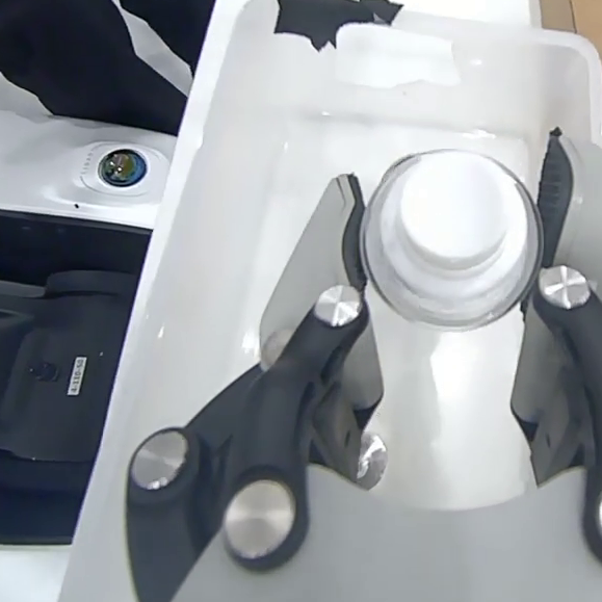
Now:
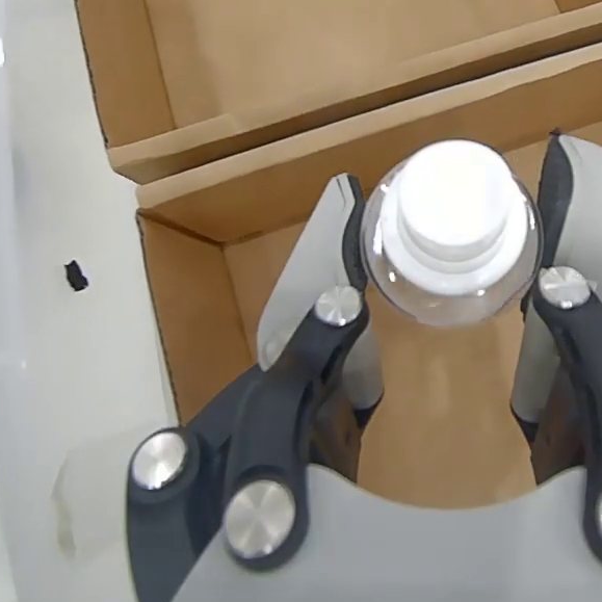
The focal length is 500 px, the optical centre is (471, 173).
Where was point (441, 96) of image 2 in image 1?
out of view
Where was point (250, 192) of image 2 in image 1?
out of view
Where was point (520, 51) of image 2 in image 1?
out of view
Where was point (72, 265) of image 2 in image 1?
hidden
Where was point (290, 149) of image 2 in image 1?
out of view
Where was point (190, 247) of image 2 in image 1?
out of view
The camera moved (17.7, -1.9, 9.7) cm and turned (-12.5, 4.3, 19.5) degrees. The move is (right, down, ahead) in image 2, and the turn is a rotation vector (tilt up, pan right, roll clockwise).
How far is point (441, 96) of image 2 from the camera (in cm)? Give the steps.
Match in image 1: out of view, so can't triangulate
Estimated depth ≈ 17.5 cm
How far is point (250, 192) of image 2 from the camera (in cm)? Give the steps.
Match in image 1: out of view, so can't triangulate
Estimated depth ≈ 17.9 cm
